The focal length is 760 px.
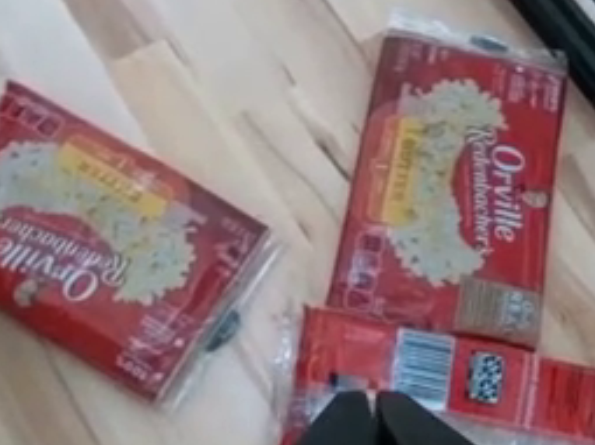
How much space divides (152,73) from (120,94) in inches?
0.86

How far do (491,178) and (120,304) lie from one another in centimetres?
20.0

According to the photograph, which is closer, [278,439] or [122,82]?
[278,439]

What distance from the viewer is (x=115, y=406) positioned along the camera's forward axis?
354 millimetres

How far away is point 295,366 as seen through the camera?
1.178 ft

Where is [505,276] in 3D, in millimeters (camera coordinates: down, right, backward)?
(28, 105, -384)

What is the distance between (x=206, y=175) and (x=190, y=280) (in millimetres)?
65

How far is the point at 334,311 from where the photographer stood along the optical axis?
0.367 meters

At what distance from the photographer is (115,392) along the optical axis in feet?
1.169

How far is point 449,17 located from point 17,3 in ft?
0.807

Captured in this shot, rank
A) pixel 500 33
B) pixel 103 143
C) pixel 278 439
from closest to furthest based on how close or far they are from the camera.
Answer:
pixel 278 439, pixel 103 143, pixel 500 33

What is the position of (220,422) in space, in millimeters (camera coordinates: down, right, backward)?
(95, -36, -353)

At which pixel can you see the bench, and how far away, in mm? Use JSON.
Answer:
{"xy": [129, 12], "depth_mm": 443}

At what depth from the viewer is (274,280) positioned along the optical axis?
0.385 meters

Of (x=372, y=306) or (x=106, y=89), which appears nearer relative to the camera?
(x=372, y=306)

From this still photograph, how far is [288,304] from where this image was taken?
1.248 feet

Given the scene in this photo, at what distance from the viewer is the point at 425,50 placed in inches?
17.02

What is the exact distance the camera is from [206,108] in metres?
0.422
